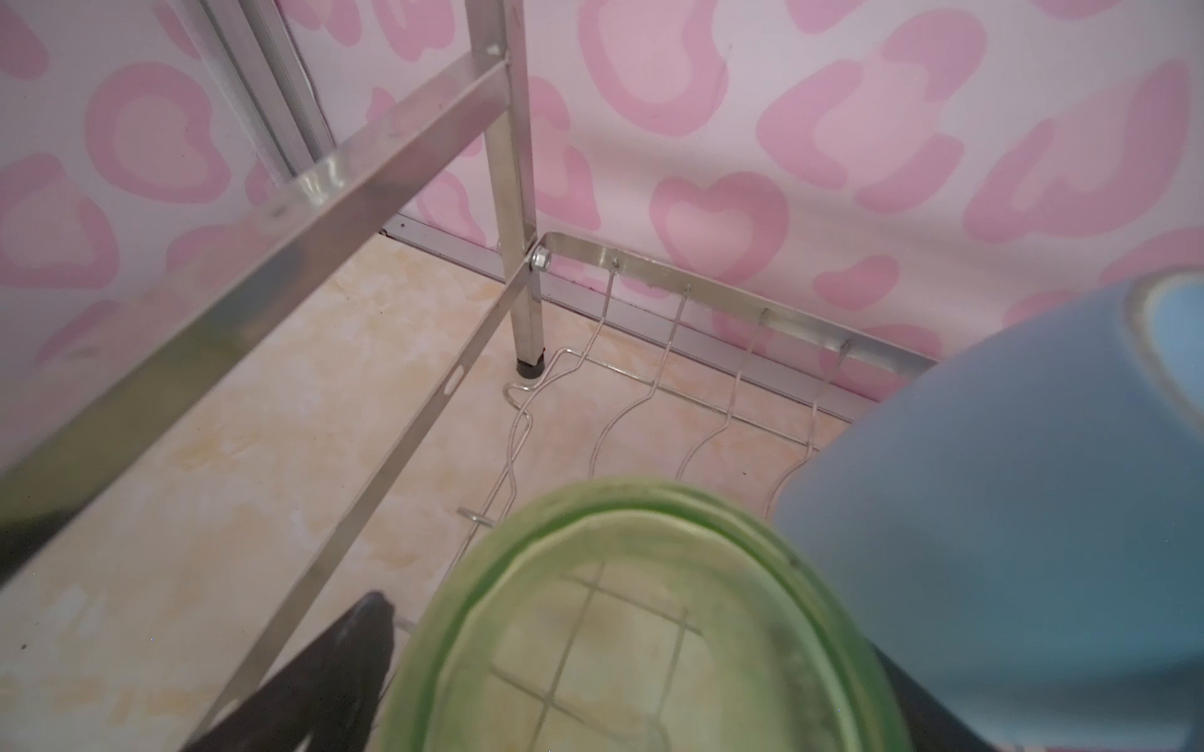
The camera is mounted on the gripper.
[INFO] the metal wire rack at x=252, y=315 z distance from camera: 7 centimeters
